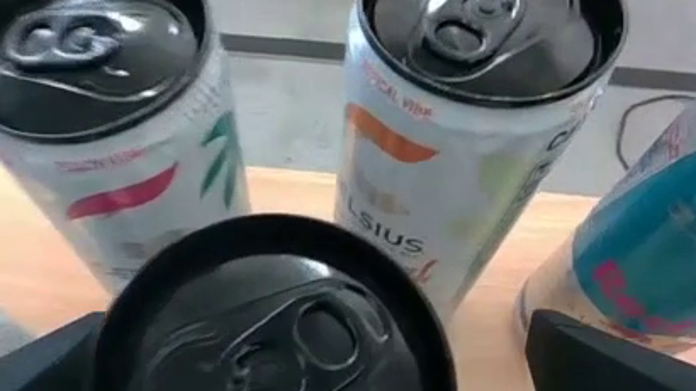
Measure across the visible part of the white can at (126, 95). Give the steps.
Real size ≈ 5.0 cm
Opposite edges: (10, 169), (217, 39)
Apparent size = √((217 - 10)² + (169 - 39)²) = 244 px
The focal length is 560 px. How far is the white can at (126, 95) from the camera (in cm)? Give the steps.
Depth = focal length × real size / apparent size = 560 × 5.0 / 244 = 11.5 cm
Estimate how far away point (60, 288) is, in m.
0.27
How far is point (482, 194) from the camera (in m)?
0.12
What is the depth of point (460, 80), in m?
0.11
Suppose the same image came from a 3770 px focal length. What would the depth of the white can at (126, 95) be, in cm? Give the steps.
Depth = focal length × real size / apparent size = 3770 × 5.0 / 244 = 77.3 cm
